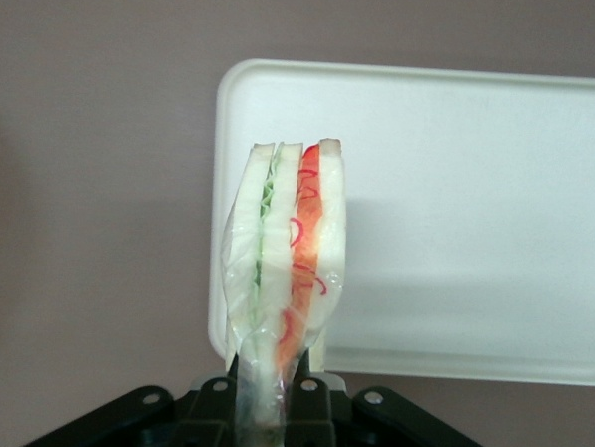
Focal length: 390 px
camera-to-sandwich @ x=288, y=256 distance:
14.5 cm
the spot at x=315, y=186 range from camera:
16.2 cm
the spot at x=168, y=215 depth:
35.4 cm
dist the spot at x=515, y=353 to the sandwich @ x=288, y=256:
30.9 cm
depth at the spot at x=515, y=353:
35.0 cm
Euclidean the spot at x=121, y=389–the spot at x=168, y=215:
17.2 cm
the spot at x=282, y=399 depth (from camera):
12.1 cm
